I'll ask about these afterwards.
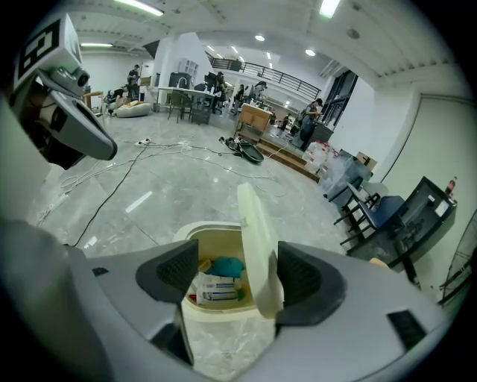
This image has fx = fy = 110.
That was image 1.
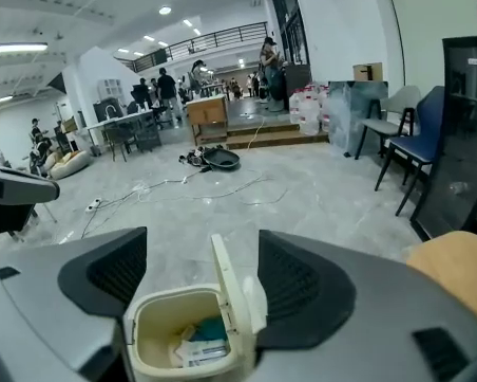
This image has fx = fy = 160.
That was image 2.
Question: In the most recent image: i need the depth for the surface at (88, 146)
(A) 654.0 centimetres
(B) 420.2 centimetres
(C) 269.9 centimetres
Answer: (C)

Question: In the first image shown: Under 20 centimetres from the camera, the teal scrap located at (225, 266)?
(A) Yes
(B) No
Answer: (B)

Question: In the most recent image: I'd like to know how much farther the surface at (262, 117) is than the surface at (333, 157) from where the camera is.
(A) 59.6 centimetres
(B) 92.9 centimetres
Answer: (B)

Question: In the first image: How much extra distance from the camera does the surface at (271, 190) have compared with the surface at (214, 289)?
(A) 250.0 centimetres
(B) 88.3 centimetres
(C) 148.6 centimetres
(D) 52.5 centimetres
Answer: (B)

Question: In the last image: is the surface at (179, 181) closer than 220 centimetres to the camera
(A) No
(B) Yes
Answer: (B)

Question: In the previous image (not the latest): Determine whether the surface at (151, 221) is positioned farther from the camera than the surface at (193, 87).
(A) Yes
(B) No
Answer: (B)

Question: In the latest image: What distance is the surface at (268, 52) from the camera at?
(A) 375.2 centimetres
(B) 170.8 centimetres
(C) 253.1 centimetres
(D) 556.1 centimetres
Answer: (C)

